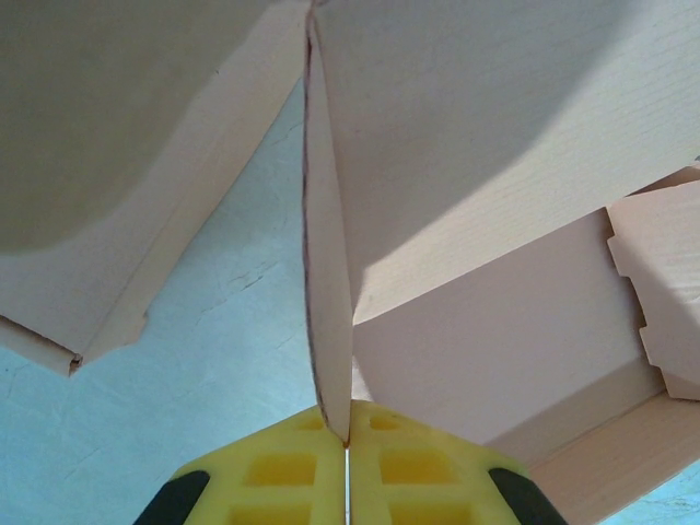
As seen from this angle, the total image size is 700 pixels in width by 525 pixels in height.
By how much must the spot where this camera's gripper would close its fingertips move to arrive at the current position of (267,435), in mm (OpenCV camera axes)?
(-14, -5, -19)

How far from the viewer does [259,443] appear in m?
0.07

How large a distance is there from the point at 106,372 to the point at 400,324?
0.12m

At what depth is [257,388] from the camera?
0.570 ft

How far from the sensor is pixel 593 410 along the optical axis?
0.639 feet

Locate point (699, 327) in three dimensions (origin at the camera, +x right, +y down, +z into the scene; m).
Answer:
(0.144, 0.026, 0.172)

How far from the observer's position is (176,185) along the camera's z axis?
123 mm

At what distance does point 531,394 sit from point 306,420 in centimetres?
14.4

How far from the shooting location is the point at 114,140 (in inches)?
4.67

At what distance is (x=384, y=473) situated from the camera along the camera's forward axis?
68 millimetres

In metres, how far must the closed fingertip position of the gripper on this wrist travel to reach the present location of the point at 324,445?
0.02

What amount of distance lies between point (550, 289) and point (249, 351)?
13.2cm

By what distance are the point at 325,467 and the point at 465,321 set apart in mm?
129

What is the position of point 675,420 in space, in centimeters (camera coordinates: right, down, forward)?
(14.3, 6.8, 18.3)

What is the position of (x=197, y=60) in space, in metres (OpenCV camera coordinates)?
(-0.041, -0.058, 0.121)

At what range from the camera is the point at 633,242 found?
0.18 metres

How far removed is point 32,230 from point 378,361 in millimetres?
126

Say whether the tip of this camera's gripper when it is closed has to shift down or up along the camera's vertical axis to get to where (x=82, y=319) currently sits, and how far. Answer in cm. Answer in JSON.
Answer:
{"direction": "up", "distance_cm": 1.9}

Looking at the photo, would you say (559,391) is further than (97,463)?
Yes

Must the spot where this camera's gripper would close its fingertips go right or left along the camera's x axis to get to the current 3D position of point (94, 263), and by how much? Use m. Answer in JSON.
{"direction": "left", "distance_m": 0.071}

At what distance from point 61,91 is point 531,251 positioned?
0.18 metres

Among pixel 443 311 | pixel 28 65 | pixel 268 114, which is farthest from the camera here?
pixel 443 311

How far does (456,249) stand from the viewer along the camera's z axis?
0.11m

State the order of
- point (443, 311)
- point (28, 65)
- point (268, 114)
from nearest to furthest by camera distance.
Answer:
point (28, 65) < point (268, 114) < point (443, 311)

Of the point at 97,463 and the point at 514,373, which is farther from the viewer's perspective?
the point at 514,373

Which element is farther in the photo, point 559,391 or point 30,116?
point 559,391

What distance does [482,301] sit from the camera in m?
0.18
